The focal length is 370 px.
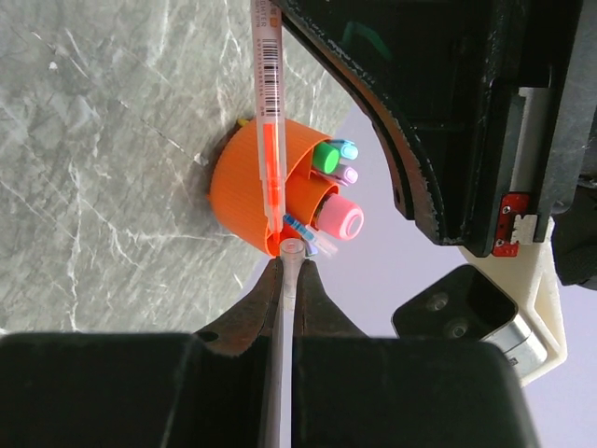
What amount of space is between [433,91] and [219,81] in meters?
0.275

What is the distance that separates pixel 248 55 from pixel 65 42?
17.9cm

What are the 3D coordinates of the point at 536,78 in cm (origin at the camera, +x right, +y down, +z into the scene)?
(6.3, -3.9, 9.9)

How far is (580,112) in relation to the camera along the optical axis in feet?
0.316

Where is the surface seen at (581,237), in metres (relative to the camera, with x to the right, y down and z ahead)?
(0.129, 0.007, 0.170)

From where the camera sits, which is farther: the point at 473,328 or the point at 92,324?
the point at 92,324

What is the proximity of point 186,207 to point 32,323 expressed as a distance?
0.167 meters

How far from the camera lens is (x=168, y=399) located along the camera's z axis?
3.1cm

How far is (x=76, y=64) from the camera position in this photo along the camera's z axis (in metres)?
0.229

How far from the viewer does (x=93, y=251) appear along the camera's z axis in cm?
31.0

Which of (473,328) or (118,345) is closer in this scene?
(118,345)

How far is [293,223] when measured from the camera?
0.383 metres

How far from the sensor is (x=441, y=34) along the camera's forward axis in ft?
0.361

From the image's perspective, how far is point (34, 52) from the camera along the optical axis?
20.7 cm

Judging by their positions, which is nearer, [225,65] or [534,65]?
[534,65]

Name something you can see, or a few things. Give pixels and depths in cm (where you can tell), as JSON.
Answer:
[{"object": "pink tube", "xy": [340, 218], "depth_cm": 38.0}, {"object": "orange organiser", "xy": [233, 187], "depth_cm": 36.5}, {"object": "clear cap", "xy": [290, 266]}]

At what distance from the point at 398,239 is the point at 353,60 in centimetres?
51.7

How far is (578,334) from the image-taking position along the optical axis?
1.644 feet
